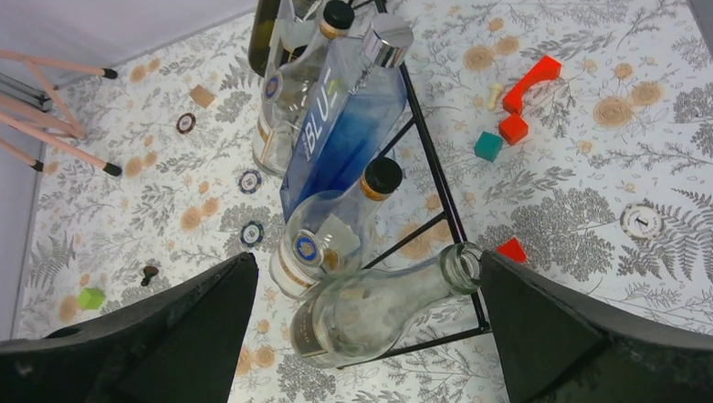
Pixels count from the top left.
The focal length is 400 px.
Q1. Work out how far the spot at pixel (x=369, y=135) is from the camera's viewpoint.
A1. That's 14 inches.

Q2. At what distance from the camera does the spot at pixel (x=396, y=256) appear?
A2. The depth is 20 inches.

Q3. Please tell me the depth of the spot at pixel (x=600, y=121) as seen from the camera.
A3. Roughly 18 inches from the viewpoint.

